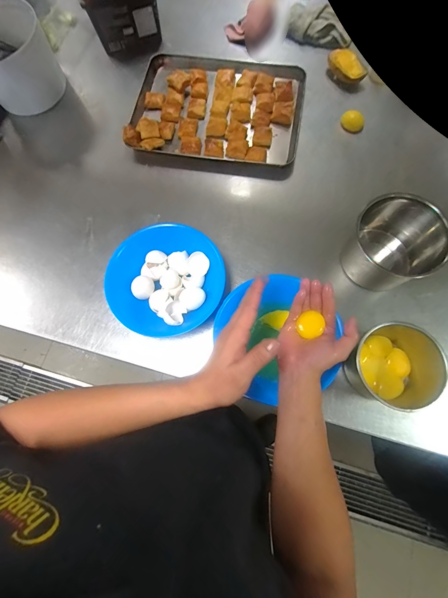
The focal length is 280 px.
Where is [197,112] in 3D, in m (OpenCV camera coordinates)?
(-0.065, -0.460, 0.693)

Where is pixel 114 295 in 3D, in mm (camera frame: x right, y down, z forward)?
(-200, -6, 512)

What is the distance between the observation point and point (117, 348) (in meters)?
0.555

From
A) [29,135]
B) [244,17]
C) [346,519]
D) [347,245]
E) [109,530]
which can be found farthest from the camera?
[244,17]

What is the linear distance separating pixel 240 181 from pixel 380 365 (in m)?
0.486

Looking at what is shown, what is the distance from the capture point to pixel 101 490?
8.79 inches

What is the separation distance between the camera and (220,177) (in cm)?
65.8

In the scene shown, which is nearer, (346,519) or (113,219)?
(346,519)

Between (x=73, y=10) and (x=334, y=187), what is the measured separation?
0.964m

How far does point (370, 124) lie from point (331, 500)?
0.777 metres

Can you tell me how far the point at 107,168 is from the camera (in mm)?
670

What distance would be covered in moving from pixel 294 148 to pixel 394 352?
49.9cm

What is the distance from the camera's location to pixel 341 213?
62.2cm

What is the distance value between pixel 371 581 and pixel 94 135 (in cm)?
193.4

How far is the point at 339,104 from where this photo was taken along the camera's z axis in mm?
695

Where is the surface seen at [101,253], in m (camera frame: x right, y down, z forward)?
(-0.269, -0.099, 0.613)

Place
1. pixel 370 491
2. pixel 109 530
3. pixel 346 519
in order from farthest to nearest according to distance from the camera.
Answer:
1. pixel 370 491
2. pixel 346 519
3. pixel 109 530

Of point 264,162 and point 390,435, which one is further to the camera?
point 264,162

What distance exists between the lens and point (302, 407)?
0.362 metres

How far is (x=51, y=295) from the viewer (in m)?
0.590

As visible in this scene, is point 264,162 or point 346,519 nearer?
point 346,519

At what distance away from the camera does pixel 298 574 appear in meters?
0.280

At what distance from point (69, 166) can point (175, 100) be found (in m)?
0.309
